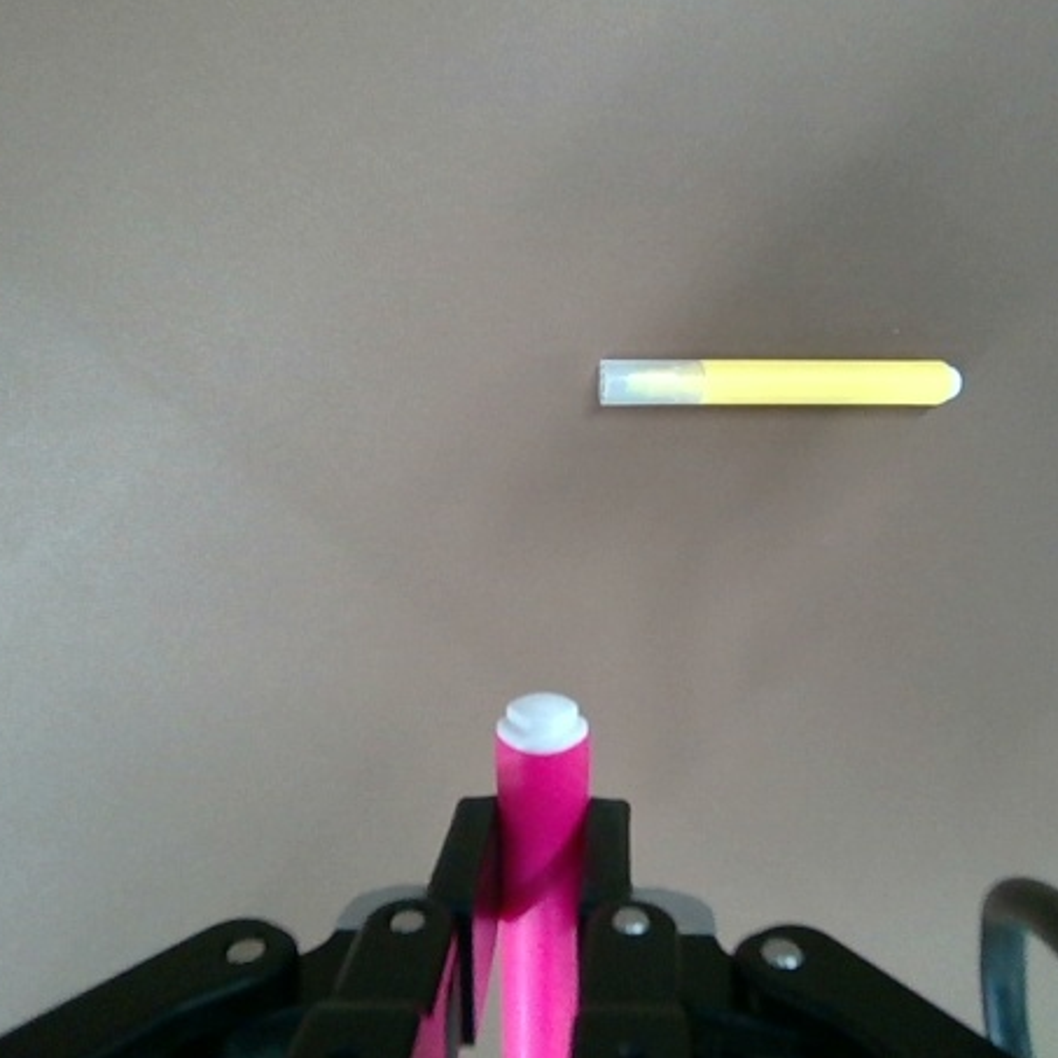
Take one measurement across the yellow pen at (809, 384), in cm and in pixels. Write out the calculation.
True size ≈ 13.3 cm
Endpoints: (599, 384), (961, 384)
Size in the image = 961 - 599 = 362 px
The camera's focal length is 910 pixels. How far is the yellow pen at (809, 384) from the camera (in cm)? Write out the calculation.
Distance from the camera = focal length × true size / size in the image = 910 × 13.3 / 362 = 33.4 cm
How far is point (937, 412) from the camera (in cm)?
34.1
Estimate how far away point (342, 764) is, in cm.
33.2
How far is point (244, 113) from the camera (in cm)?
27.4
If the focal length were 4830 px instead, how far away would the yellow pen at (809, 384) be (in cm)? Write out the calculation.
Distance from the camera = focal length × true size / size in the image = 4830 × 13.3 / 362 = 177.5 cm
